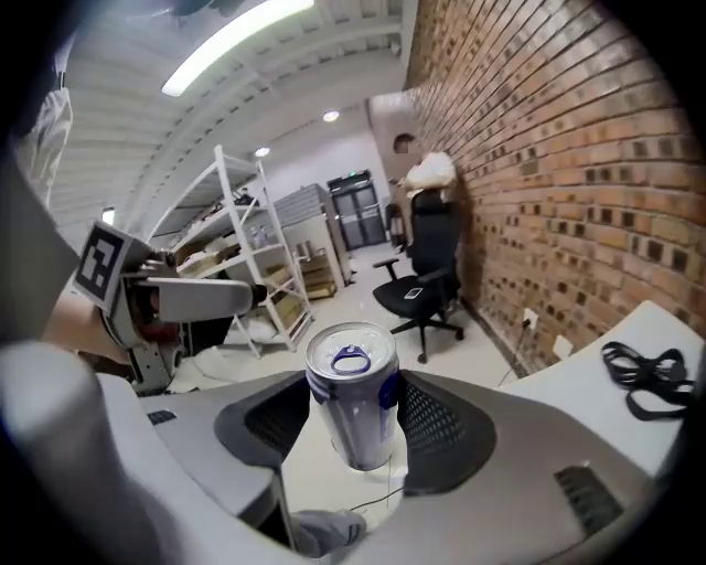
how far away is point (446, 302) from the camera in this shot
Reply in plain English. From the lens, point (446, 302) is about 96.3 centimetres away.
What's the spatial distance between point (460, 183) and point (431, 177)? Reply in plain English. From point (460, 183) to point (431, 177) it is 30.8 centimetres.
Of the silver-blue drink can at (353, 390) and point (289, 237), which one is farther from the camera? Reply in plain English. Of the pair point (289, 237) and the silver-blue drink can at (353, 390), the one farther out is point (289, 237).
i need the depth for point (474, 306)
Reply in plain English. The range from the camera to point (474, 306) is 128.1 centimetres.
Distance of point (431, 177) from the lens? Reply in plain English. The distance between the lens and point (431, 177) is 96.9 centimetres.
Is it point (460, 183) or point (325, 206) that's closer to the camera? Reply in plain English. Measured from the camera, the closer of point (460, 183) and point (325, 206) is point (460, 183).
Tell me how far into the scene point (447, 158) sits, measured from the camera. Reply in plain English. The camera is separated from point (447, 158) by 92.4 centimetres.
